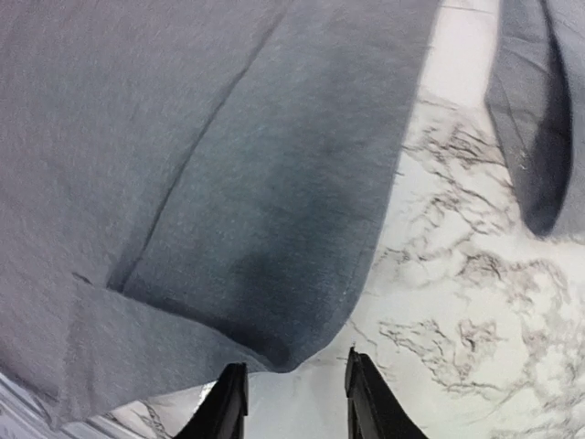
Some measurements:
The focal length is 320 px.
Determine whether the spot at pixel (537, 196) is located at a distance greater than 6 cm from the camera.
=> Yes.
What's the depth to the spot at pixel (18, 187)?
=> Looks like 13.4 cm.
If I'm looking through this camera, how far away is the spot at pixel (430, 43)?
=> About 12.3 cm from the camera.
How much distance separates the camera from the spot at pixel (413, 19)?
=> It's 12.3 cm away.
